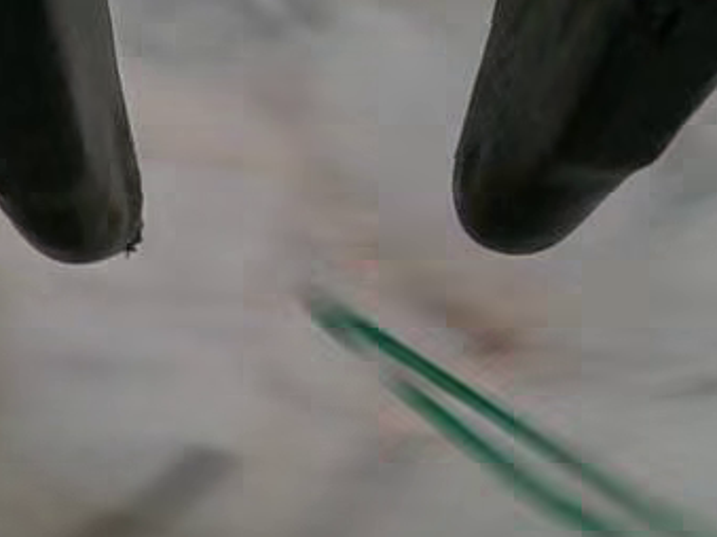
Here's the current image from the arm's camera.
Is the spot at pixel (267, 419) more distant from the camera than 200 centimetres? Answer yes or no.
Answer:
no
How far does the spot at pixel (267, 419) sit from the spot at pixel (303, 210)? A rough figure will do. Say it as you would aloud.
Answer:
twenty-two centimetres
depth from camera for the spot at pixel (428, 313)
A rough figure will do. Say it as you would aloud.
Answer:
eighty centimetres
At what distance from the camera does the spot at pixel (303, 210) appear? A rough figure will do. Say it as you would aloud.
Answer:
seventy-seven centimetres
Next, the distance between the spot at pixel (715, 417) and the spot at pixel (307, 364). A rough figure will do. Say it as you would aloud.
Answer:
thirty-nine centimetres
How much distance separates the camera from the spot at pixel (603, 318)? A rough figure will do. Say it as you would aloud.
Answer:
eighty-one centimetres
